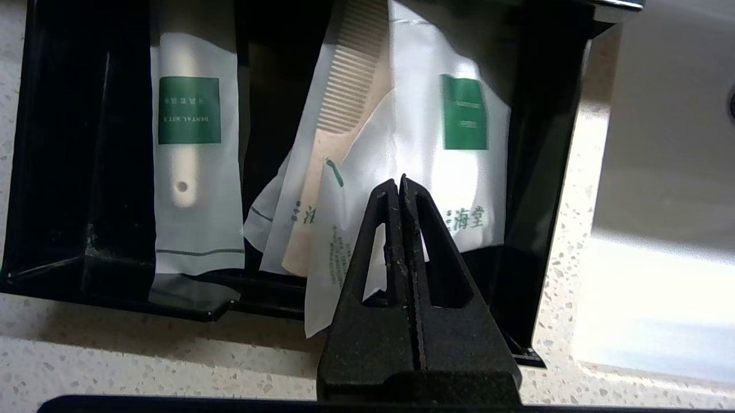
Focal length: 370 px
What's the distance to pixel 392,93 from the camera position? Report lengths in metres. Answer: 0.142 m
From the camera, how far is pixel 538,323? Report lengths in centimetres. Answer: 20.0 cm
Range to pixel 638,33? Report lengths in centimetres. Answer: 32.3 cm
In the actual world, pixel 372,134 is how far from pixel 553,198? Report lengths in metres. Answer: 0.076 m
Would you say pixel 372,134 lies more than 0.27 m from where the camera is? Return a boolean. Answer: false
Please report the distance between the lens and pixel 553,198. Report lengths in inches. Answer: 5.8 in
